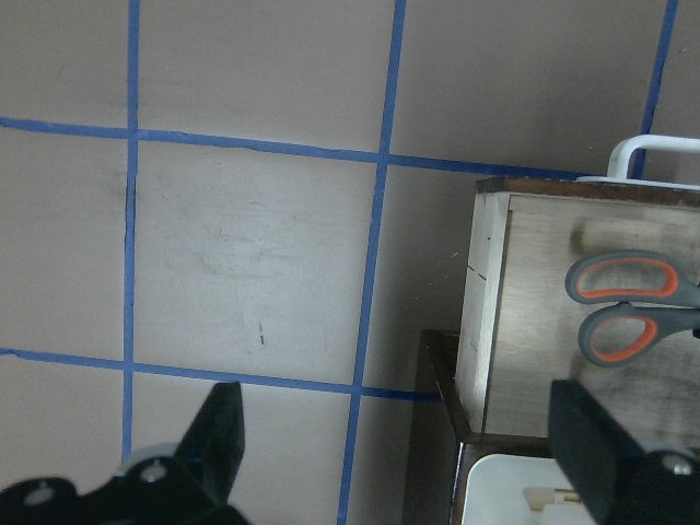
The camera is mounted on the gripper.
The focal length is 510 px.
Q: From this vantage point, how far off is the spot at pixel <257, 371>?
A: about 0.528 meters
Q: Tell me the distance from the viewpoint to the spot at pixel <37, 119>.
A: about 0.484 meters
Q: Work out how much farther the spot at pixel <93, 93> lies from the camera than the spot at pixel <683, 373> does.
A: about 0.095 meters
Q: How far is the spot at pixel <93, 93> to the spot at pixel <683, 373>?
A: about 0.557 meters
Q: What is the depth value of the spot at pixel <640, 162>?
A: about 0.480 meters
